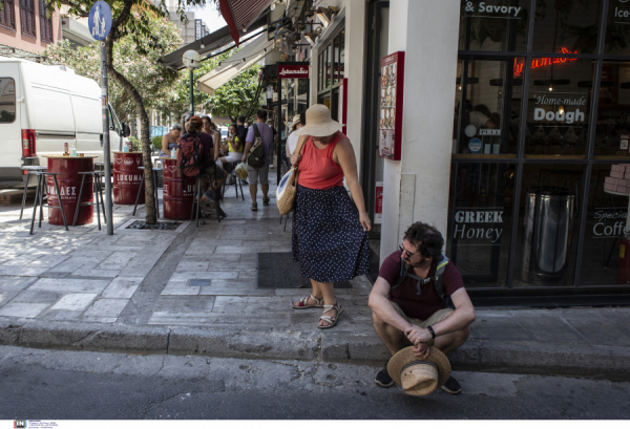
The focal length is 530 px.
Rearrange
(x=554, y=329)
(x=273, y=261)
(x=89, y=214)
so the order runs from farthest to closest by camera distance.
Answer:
(x=89, y=214) > (x=273, y=261) > (x=554, y=329)

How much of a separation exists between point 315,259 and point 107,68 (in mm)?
5105

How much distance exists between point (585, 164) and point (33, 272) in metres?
5.58

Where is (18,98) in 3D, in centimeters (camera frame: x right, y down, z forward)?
(-551, -216, 984)

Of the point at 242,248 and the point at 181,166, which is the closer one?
the point at 242,248

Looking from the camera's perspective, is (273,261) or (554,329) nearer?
(554,329)

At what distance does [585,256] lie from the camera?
5.27 metres

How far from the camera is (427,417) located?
3.12 meters

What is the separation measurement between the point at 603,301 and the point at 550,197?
108 centimetres

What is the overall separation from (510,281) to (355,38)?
13.1 ft

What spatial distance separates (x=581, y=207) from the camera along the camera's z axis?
16.5 ft

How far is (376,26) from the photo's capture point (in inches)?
270

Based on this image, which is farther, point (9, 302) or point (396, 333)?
point (9, 302)

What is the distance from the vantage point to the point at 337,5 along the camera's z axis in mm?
8453

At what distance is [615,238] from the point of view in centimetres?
535

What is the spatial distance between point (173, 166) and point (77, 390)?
5.51 meters

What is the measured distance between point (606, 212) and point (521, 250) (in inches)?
36.2

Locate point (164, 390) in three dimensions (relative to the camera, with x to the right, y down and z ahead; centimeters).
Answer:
(-96, 113, 339)

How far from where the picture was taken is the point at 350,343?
398 centimetres

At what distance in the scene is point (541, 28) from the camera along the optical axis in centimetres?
466

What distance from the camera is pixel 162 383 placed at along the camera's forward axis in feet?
11.5

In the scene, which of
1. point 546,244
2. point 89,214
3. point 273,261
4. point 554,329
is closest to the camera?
point 554,329

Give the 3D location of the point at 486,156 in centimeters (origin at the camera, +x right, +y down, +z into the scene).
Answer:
(154, -52, 477)
